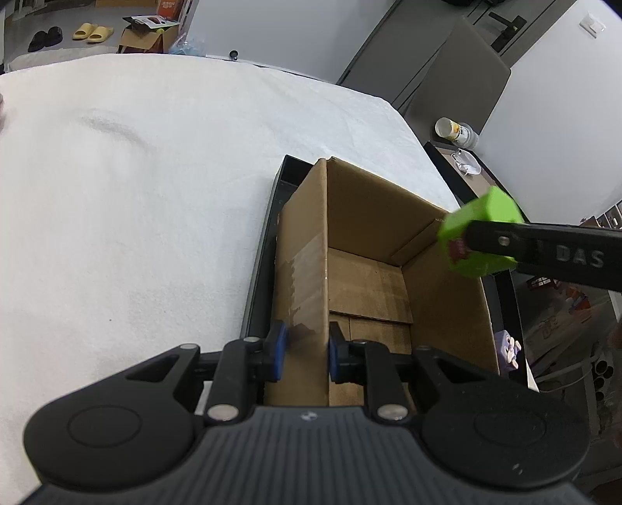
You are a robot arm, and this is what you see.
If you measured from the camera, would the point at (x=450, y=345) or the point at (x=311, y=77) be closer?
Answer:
point at (x=450, y=345)
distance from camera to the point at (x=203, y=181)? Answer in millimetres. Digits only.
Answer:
265
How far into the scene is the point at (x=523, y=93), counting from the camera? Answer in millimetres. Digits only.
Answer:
673
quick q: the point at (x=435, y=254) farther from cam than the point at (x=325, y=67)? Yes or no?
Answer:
no
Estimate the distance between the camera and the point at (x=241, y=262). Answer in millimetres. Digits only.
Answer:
240
